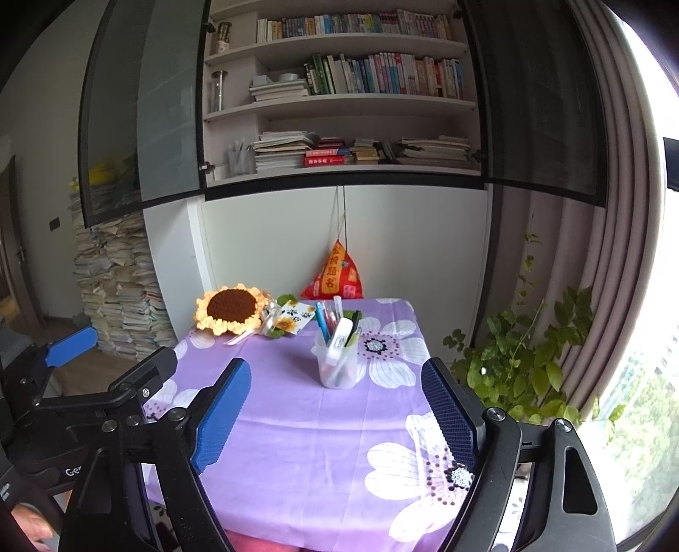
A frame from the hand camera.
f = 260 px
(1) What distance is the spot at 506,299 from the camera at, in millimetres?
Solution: approx. 832 millimetres
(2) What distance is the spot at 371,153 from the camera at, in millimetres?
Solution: approx. 829 millimetres
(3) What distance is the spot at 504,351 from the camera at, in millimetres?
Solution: approx. 514 millimetres
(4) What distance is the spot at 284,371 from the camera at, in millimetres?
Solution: approx. 480 millimetres
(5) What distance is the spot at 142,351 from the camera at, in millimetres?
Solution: approx. 1184 millimetres
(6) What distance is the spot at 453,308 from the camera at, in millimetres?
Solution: approx. 972 millimetres
